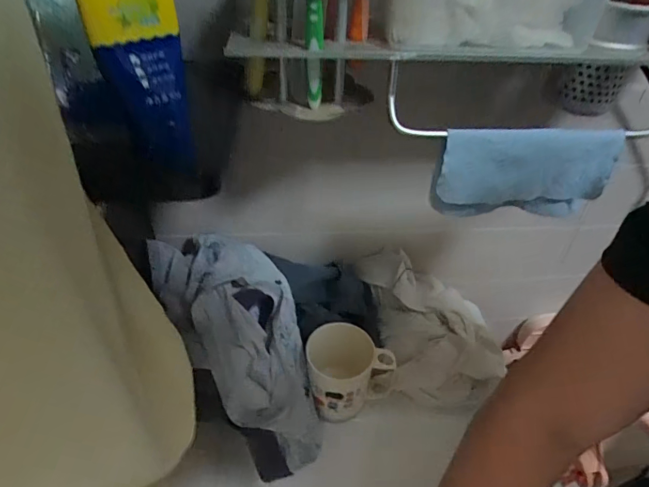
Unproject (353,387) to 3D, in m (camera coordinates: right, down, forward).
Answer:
(0.033, 0.165, 0.474)

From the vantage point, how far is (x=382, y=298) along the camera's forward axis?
575 mm

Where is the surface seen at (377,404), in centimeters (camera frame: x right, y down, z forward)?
(7.0, 21.0, 53.8)

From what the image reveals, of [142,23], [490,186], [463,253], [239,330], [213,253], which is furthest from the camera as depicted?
[463,253]

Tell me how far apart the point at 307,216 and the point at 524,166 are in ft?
0.884

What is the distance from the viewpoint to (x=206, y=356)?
43.4cm

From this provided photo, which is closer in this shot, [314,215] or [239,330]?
[239,330]

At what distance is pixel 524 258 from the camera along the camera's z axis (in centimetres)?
61.1

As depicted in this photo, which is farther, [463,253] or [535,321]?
[535,321]

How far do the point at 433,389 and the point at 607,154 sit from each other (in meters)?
0.338

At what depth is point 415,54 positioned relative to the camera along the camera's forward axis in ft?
1.025

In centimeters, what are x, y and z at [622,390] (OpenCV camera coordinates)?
(19.1, 9.4, 25.6)

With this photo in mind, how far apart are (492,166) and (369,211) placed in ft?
0.663

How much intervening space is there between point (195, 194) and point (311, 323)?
0.217 metres

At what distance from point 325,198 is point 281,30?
8.77 inches

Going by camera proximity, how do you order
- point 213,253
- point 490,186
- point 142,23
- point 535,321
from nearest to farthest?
point 142,23
point 490,186
point 213,253
point 535,321

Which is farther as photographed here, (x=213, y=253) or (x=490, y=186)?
(x=213, y=253)

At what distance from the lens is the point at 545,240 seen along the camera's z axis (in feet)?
1.929

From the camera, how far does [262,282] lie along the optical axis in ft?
1.667

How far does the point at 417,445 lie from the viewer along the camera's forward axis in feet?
1.773

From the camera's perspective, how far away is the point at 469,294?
2.195 feet

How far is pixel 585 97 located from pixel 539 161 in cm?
7.9

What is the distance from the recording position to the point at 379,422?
1.775 feet
